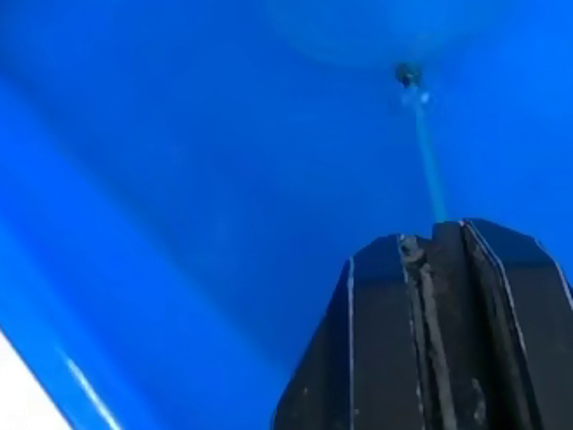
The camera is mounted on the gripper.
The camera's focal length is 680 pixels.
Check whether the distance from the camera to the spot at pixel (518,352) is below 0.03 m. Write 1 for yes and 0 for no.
0
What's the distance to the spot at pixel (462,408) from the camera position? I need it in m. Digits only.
0.060
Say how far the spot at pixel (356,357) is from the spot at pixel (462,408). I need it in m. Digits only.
0.011
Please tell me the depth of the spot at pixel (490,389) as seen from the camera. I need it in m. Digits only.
0.063
